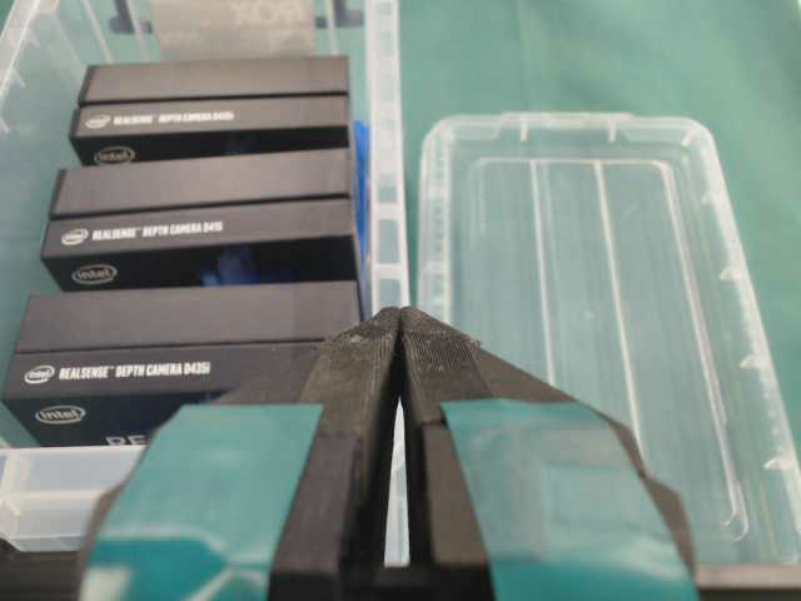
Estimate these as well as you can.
[request] I'm curious how wide the box seen at (109, 134) is. [centimeters]
[reply] approx. 3.1cm
[request] What is the real-world size of the box seen at (109, 134) at its longest in centimeters?
[reply] approx. 14.4cm
